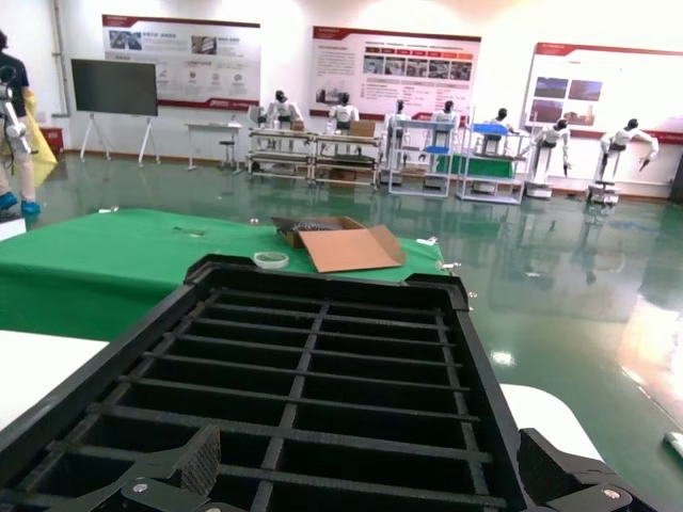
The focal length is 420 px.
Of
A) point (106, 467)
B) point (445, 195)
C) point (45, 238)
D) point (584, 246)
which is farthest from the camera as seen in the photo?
point (445, 195)

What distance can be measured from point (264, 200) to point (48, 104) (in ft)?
13.810

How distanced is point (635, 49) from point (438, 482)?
8269mm

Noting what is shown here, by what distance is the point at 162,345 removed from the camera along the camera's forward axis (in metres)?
0.411

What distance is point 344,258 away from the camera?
3.660 feet

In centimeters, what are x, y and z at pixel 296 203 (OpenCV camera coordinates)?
(-60.6, -70.7, 533.7)

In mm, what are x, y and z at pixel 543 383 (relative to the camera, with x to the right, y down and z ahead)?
(1026, 641, 2131)

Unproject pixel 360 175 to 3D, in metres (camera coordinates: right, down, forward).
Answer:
(0.261, -1.326, 6.672)

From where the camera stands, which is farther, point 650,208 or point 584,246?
point 650,208

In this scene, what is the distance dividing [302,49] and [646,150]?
5.793 metres

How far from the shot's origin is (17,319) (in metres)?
0.965

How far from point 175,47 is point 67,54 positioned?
5.557ft

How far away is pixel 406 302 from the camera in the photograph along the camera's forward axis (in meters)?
0.530

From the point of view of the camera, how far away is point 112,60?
6481 millimetres

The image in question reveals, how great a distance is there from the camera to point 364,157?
21.050 feet

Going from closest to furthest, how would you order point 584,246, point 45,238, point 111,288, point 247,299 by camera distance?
point 247,299, point 111,288, point 45,238, point 584,246

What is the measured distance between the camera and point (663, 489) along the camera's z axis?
1542 millimetres

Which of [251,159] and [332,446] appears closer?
[332,446]

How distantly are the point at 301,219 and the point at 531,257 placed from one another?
3341mm

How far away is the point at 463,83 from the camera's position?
6.838m

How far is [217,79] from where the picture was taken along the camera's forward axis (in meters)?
7.005

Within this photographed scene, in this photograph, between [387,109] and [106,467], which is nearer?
[106,467]

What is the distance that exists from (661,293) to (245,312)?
4041 millimetres
